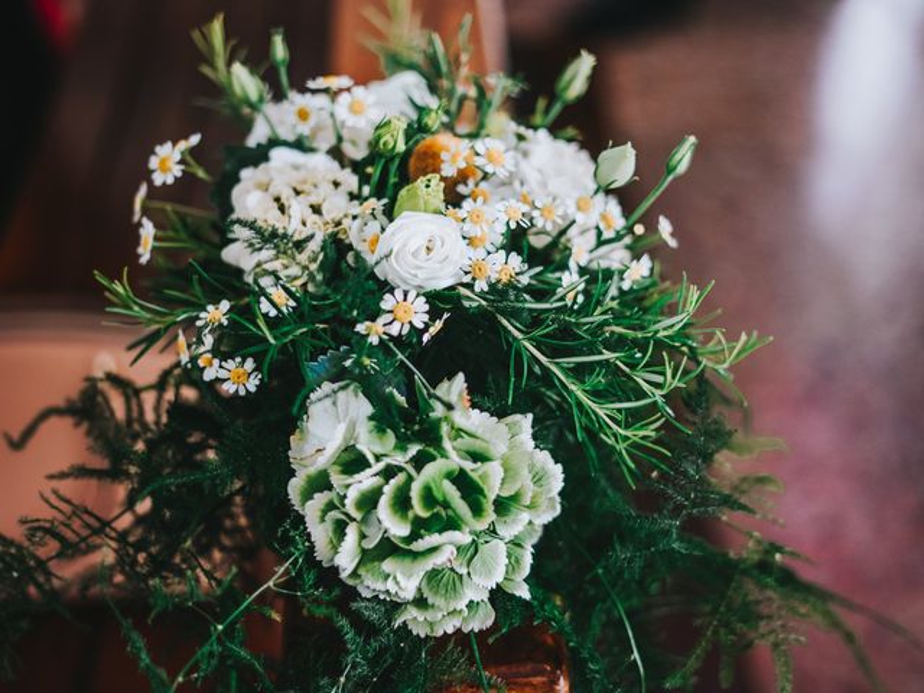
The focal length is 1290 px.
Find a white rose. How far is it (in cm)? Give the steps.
Position in the image: (420, 251)
Opposite edges: (373, 259), (464, 247)
Apparent span = √((464 − 373)² + (259 − 247)²) = 92 px
Actual span ≈ 4.7 cm
Depth = focal length × actual span ÷ apparent span = 1290 × 4.7 ÷ 92 = 65.9 cm
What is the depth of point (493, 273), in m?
0.68
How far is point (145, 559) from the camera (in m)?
0.75
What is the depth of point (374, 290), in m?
0.69
